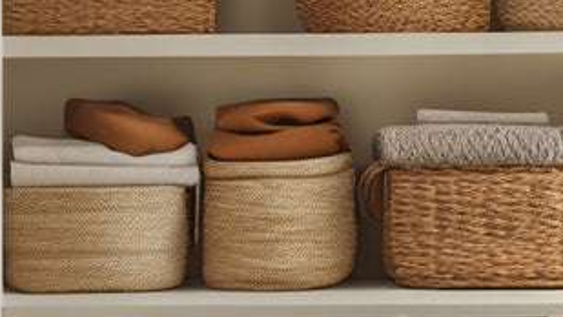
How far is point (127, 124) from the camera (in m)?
2.62
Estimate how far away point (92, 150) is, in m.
2.59
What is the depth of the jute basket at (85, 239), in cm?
256.8
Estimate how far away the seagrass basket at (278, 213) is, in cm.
258.8
